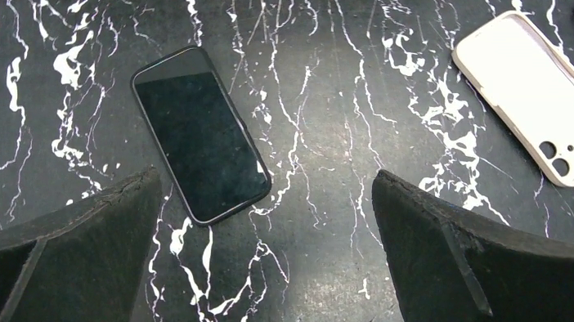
Query: Determine whether the phone located at <220, 175> is narrower than 10 centimetres.
Result: yep
Query: Could you estimate how far the beige case is from the camera in cm? Tell me briefly.
Result: Around 30.4 centimetres.
Query: How long is the phone located at <220, 175> physically in cm? Tell me briefly.
Result: About 15.1 centimetres.
Query: Depth to the phone located at <220, 175>, please. In cm, please. Tell me briefly.
Result: Approximately 29.5 centimetres.
